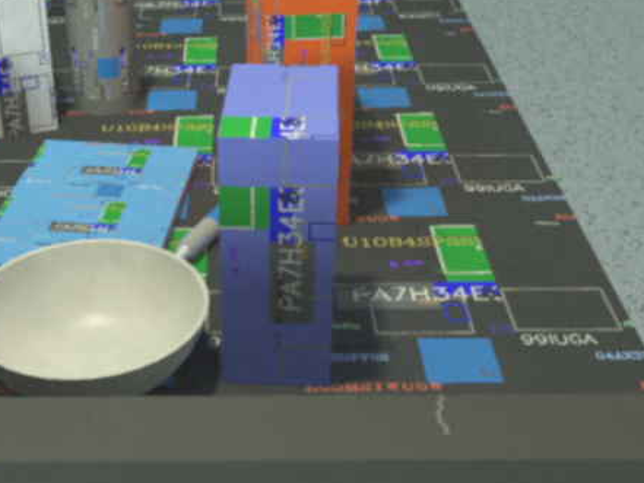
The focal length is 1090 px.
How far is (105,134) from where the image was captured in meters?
0.929

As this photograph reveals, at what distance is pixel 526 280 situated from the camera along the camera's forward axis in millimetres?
753

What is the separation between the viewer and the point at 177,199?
0.813 meters

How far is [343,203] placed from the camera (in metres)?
0.798

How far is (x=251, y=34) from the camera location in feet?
2.706

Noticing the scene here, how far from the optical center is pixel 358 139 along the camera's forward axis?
36.70 inches

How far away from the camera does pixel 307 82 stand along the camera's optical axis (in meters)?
0.624

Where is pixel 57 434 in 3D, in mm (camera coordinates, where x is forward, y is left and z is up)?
(223, 55, -40)

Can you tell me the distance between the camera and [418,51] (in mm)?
1106

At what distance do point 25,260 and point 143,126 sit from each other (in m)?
0.302

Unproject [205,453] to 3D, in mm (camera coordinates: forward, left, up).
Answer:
(220, 24, -43)

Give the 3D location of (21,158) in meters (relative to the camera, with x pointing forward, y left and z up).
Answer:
(0.889, 0.251, 0.069)

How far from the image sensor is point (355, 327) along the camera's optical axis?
701 mm
